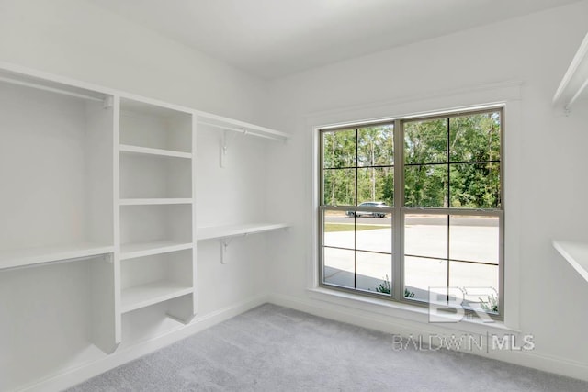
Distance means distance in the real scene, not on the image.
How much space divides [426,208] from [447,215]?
0.18 metres

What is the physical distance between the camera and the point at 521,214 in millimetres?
2326

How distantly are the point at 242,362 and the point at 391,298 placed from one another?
148 cm

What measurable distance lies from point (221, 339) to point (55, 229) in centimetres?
157

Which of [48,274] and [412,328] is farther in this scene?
[412,328]

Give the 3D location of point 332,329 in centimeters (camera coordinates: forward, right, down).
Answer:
(293, 36, 126)

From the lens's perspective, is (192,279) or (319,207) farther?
(319,207)

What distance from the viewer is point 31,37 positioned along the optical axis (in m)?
1.92

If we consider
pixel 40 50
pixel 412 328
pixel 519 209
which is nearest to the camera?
pixel 40 50

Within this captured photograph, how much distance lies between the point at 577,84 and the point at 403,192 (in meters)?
1.41

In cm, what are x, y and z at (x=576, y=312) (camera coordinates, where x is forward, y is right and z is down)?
(215, 197, 81)

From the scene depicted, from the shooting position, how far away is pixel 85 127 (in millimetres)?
2145

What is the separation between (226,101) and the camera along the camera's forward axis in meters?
3.22

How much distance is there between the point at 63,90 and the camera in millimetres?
1820

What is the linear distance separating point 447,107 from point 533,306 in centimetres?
165

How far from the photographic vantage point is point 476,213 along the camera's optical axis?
2.53 m

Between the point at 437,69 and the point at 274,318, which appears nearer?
the point at 437,69

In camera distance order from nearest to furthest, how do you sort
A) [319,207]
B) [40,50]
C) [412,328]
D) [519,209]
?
[40,50]
[519,209]
[412,328]
[319,207]

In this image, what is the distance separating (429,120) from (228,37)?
1911 mm

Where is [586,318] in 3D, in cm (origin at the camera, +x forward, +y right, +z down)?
(212, 200, 84)

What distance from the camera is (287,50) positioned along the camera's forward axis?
9.54 ft

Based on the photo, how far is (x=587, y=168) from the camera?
2.11 metres

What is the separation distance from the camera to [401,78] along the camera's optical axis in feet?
9.21
